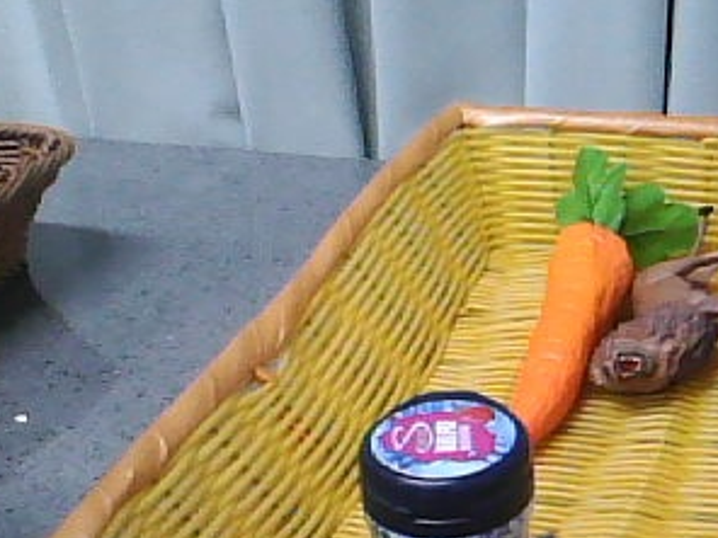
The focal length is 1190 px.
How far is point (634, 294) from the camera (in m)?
0.526
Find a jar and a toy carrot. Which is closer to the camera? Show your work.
Jar: at (447, 456), depth ≈ 31.9 cm
Toy carrot: at (619, 231), depth ≈ 56.3 cm
Depths: 31.9 < 56.3
Answer: jar
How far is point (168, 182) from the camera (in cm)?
74.7
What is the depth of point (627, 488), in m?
0.442
